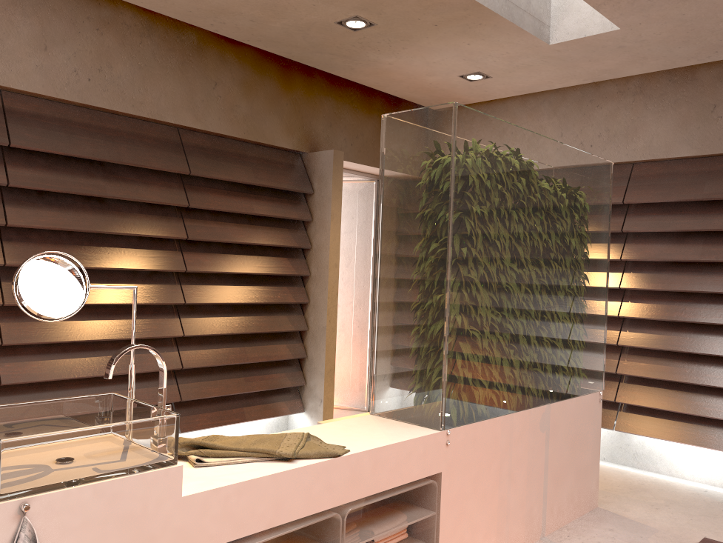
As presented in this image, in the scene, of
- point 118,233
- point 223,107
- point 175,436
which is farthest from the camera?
point 223,107

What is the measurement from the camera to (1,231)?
3171 millimetres

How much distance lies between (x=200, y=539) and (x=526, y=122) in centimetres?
412

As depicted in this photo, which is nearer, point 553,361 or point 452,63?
point 553,361

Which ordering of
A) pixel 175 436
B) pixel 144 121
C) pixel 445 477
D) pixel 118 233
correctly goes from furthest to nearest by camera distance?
pixel 144 121
pixel 118 233
pixel 445 477
pixel 175 436

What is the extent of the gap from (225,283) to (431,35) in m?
1.91

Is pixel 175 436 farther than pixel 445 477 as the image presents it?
No

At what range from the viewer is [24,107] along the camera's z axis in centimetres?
327

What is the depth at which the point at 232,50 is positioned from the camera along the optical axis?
4.11 meters

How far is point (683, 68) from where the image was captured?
4.22 m

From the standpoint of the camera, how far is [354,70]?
4.31 meters

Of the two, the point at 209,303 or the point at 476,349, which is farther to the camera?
the point at 209,303

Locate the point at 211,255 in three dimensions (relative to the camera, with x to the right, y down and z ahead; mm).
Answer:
(-918, -95, 4008)

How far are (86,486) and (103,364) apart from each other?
2.22 meters

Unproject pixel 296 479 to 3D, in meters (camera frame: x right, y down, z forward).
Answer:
(-0.19, 0.60, 1.88)

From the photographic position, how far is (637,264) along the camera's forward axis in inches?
173

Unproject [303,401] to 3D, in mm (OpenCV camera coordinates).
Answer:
(-407, 908, 4569)

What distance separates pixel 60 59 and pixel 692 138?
373 cm

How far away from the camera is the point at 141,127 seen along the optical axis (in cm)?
374

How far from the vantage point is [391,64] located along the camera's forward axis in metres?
4.17

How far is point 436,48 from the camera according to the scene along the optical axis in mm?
3836

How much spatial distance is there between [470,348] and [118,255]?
2059 mm

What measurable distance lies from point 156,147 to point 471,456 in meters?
2.45
